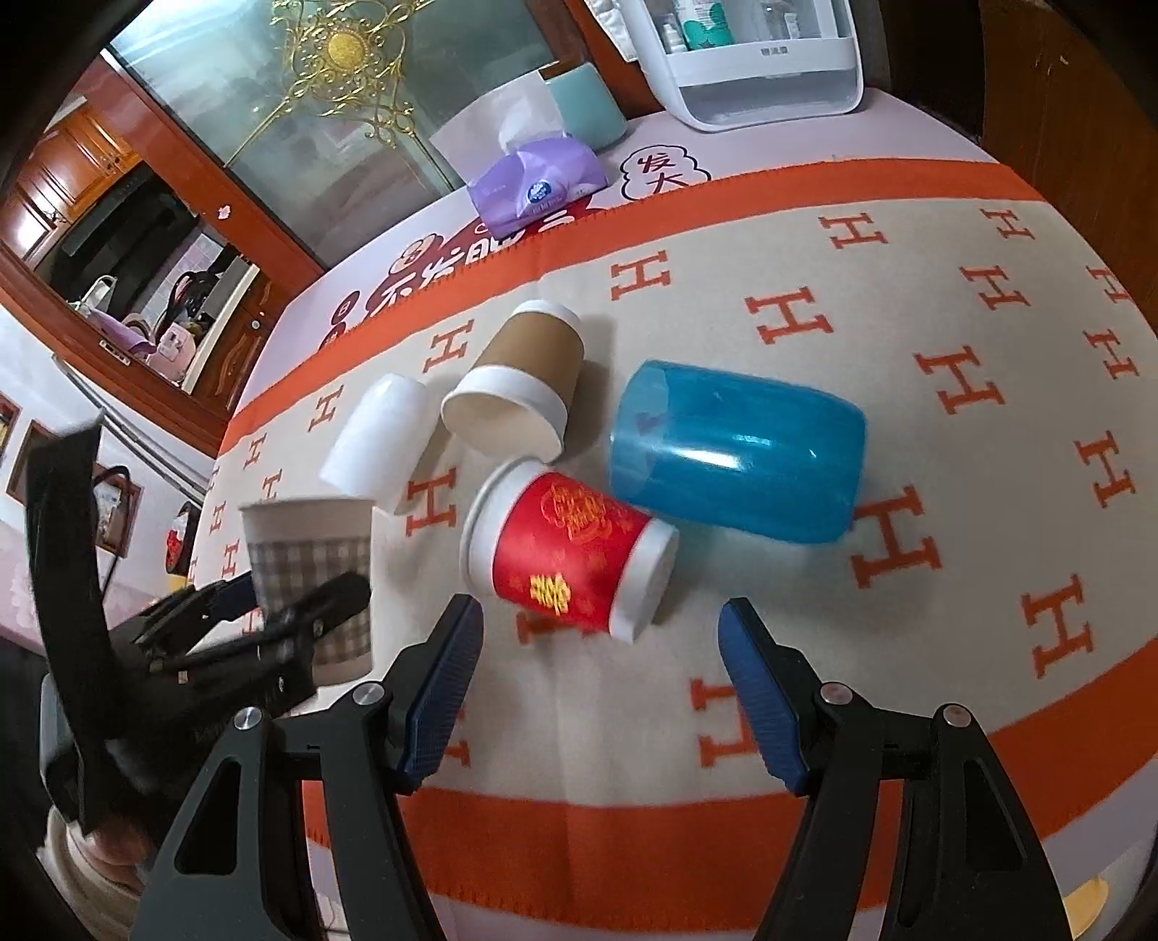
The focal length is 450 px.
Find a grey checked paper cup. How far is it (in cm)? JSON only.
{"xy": [303, 543], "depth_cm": 16.1}
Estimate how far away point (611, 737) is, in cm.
19.5
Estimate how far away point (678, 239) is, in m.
0.318
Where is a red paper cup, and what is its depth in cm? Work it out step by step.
Position in the image: (548, 543)
Edge pixels: (540, 611), (594, 490)
Span in pixels = sqrt((594 - 540)^2 + (611 - 490)^2) = 133 px
Physical span ≈ 5.7 cm
Distance from the camera = focal length * physical span / span in pixels = 450 * 5.7 / 133 = 19.3 cm
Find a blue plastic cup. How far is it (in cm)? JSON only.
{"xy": [706, 446], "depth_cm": 17.6}
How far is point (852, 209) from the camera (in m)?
0.268
